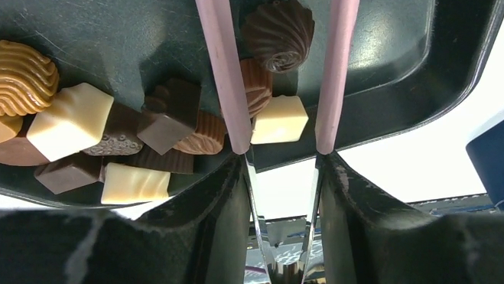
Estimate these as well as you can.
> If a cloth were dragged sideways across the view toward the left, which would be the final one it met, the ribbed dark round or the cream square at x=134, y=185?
The cream square
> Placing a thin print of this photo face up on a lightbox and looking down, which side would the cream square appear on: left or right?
Left
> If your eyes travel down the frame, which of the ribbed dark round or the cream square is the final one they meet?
The cream square
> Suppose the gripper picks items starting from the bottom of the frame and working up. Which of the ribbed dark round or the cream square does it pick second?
The ribbed dark round
